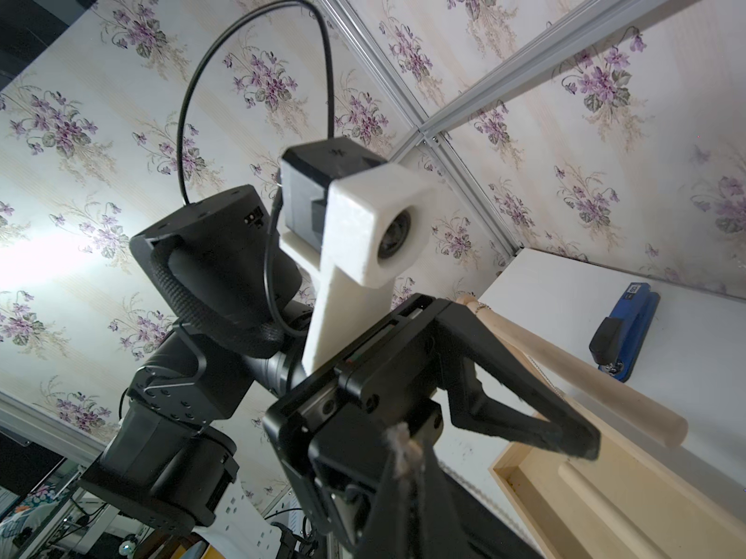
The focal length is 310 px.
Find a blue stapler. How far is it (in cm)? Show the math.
Pixel: (616, 342)
Endpoints: (603, 320), (644, 336)
Span in pixels = sqrt((644 - 603)^2 + (336 - 320)^2) = 44 px
True span: about 6.7 cm
Distance from the camera = focal length * true span / span in pixels = 310 * 6.7 / 44 = 47.2 cm
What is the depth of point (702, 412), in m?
0.36
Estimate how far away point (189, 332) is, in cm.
19.4
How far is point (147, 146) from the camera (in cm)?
63.5
